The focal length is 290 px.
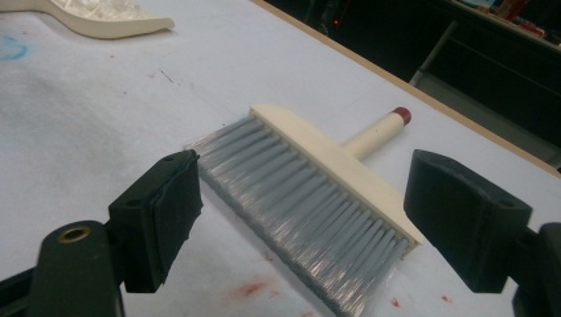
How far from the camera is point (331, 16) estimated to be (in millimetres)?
1878

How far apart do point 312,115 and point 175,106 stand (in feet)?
0.441

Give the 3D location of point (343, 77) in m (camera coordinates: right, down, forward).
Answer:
(0.086, -0.111, 0.392)

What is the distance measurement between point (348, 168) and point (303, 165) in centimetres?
3.3

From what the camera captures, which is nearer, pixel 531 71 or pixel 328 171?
pixel 328 171

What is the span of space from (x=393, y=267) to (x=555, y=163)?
67.57 inches

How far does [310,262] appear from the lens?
0.534 feet

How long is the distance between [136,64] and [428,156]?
0.886 ft

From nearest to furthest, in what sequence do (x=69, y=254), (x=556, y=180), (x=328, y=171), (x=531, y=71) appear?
(x=69, y=254), (x=328, y=171), (x=556, y=180), (x=531, y=71)

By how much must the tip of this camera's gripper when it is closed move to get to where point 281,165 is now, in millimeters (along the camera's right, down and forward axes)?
(-8, -1, 96)

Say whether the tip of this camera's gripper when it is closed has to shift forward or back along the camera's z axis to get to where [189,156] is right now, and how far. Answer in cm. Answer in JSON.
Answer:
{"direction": "back", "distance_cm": 2.2}

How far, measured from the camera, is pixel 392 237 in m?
0.187

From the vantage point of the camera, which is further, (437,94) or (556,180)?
(437,94)

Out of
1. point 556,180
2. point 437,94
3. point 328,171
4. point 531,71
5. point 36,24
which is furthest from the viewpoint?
point 437,94

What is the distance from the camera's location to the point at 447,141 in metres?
0.347

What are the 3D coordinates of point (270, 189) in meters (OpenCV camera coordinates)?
(-0.006, 0.021, 0.191)

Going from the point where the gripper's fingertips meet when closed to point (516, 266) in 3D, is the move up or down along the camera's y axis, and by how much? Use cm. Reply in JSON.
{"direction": "down", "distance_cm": 1.8}

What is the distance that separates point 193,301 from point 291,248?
58 millimetres

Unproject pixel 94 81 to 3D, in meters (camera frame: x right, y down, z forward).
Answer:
(-0.152, -0.063, 0.234)

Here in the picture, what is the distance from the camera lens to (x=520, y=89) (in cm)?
133.0

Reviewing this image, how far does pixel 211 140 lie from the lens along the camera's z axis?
8.19 inches

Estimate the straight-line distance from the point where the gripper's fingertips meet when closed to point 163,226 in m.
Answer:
0.057

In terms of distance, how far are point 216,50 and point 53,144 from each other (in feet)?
0.685

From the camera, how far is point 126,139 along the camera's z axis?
0.199 meters

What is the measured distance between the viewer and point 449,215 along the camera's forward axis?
80 millimetres

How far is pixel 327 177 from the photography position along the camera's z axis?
20.9 centimetres

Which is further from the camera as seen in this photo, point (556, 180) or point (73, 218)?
point (556, 180)
